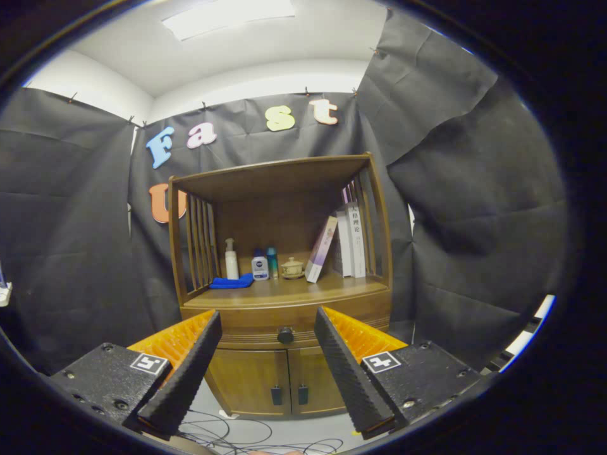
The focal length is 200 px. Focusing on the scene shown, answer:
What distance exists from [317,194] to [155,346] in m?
0.821

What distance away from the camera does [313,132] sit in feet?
4.157

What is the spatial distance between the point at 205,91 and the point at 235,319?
2.588 meters

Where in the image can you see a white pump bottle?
(232, 259)

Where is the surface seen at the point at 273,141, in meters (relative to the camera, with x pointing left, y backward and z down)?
(0.179, -1.230, -0.653)

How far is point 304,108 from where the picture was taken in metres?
1.323

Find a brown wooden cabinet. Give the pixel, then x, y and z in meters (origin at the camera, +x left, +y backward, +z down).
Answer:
(276, 277), at (0.100, -0.761, 0.223)

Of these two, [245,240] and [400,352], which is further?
[245,240]

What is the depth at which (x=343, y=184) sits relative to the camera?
75.7 centimetres

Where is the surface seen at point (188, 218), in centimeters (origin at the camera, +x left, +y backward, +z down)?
(35.2, -55.4, -3.2)

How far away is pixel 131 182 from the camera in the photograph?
970 millimetres

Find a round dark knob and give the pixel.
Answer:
(286, 334)

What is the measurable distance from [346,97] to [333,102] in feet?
0.510

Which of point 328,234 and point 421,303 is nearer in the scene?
point 328,234

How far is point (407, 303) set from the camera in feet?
3.376

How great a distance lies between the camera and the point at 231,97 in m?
1.475

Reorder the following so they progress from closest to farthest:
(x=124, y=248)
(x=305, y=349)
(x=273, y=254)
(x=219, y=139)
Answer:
(x=305, y=349) < (x=273, y=254) < (x=124, y=248) < (x=219, y=139)

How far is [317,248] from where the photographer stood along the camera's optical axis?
26.51 inches

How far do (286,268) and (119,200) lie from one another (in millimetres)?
1152

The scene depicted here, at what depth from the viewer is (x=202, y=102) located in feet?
4.303
